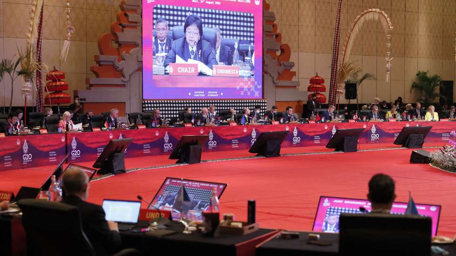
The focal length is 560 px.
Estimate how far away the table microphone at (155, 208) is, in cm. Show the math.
Edges: (136, 197), (171, 216)
Actual span parallel to the image plane ≈ 27.4 cm
Span in pixels = √((171 - 136)² + (216 - 197)²) = 40 px
Depth = focal length · actual span / span in pixels = 560 · 27.4 / 40 = 383.6 cm
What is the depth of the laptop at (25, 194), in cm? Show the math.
Edges: (16, 194), (40, 190)
Actual span parallel to the image plane ≈ 20.7 cm
Span in pixels = √((40 - 16)² + (194 - 190)²) = 24 px
Depth = focal length · actual span / span in pixels = 560 · 20.7 / 24 = 483.0 cm
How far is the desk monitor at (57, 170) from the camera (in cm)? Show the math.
Edges: (69, 155), (41, 190)
Actual span parallel to the image plane ≈ 41.7 cm
Span in pixels = √((69 - 41)² + (190 - 155)²) = 45 px
Depth = focal length · actual span / span in pixels = 560 · 41.7 / 45 = 518.9 cm
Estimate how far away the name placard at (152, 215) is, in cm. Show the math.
Edges: (139, 214), (171, 216)
Actual span parallel to the image plane ≈ 23.2 cm
Span in pixels = √((171 - 139)² + (216 - 214)²) = 32 px
Depth = focal length · actual span / span in pixels = 560 · 23.2 / 32 = 406.0 cm
